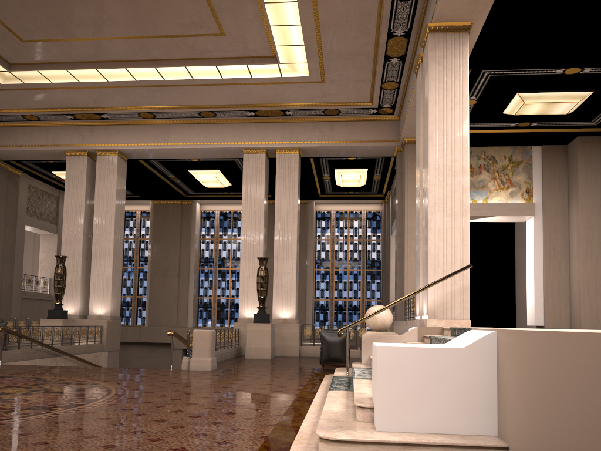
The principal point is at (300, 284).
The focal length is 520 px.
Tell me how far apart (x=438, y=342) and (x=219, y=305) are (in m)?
16.9

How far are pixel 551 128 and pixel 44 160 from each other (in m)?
16.0

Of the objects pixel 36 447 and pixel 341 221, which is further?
pixel 341 221

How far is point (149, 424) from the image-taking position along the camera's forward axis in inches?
192

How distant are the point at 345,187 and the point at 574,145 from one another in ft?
28.2

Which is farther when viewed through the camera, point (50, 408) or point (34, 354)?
point (34, 354)

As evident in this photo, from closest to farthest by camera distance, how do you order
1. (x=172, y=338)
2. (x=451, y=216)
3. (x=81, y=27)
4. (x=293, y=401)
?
(x=293, y=401) → (x=451, y=216) → (x=172, y=338) → (x=81, y=27)

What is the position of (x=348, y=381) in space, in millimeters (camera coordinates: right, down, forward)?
(707, 1409, 7552)

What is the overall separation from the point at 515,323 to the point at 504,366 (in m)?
19.8

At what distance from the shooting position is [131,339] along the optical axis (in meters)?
22.6

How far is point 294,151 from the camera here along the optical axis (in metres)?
15.9

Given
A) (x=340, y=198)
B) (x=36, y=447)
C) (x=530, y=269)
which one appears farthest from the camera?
(x=340, y=198)

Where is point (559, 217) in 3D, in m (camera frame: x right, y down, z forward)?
(7.52, -1.96, 15.03)

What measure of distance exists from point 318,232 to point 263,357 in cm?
1030

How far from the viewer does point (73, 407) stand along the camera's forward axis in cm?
580

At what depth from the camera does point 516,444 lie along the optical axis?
3.54m

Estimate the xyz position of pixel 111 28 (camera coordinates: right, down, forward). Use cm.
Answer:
(-420, -570, 1151)

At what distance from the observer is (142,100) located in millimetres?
14979

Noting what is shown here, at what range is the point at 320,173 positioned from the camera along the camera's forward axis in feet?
62.6

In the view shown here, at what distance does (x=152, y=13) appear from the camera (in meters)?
10.9

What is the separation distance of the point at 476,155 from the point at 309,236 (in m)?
8.79

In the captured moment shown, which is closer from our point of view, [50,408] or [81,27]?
[50,408]

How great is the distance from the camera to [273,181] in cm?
1976
